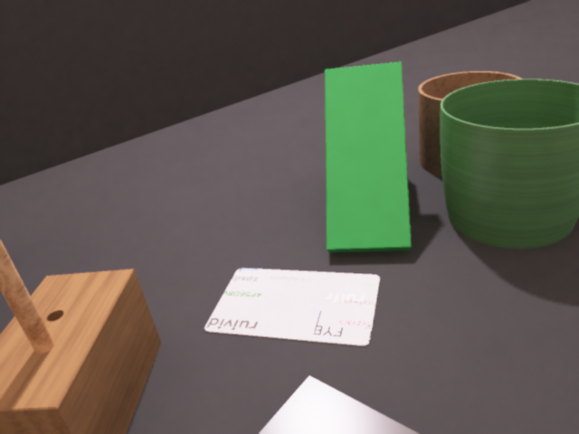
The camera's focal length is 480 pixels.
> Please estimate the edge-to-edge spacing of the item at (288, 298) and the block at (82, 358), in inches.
0.9
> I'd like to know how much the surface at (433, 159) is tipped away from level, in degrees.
89
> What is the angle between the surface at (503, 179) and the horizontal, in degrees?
87
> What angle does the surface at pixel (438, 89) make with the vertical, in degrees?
1
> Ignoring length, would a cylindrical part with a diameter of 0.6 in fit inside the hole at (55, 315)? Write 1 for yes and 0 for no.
0
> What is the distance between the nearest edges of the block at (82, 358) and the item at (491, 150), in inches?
7.1
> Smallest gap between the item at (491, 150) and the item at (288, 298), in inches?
2.5
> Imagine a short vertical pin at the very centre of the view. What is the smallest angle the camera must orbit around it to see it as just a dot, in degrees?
60
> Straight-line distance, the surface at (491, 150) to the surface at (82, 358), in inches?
8.3
